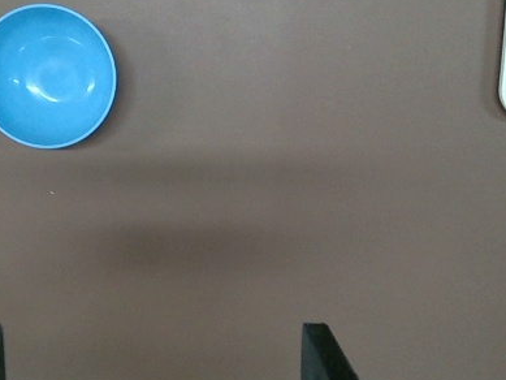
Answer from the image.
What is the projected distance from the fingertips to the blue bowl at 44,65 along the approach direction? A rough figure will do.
Approximately 0.36 m.
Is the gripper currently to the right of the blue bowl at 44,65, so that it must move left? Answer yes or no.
yes
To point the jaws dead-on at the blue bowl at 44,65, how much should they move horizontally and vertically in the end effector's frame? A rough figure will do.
Left: 0.13 m and up: 0.11 m.
